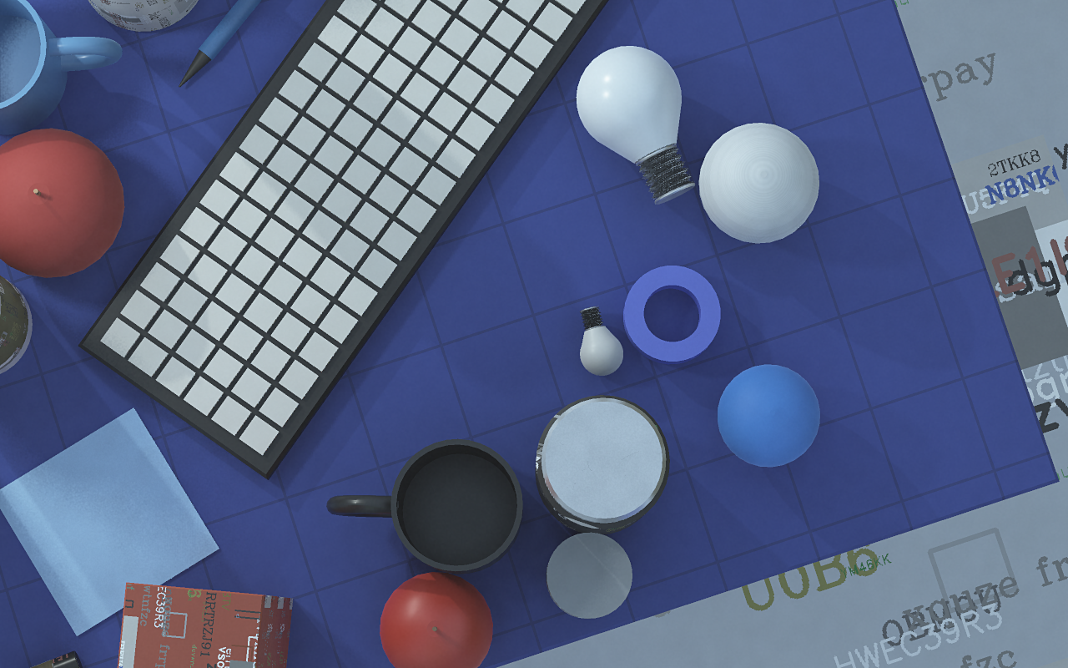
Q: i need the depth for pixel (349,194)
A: Approx. 1.75 m.
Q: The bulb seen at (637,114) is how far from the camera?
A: Approx. 1.71 m.
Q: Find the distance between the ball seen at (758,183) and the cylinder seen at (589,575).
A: Approx. 0.23 m.
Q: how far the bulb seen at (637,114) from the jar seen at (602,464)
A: Approx. 0.21 m.
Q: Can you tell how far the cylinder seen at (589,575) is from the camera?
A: Approx. 1.69 m.
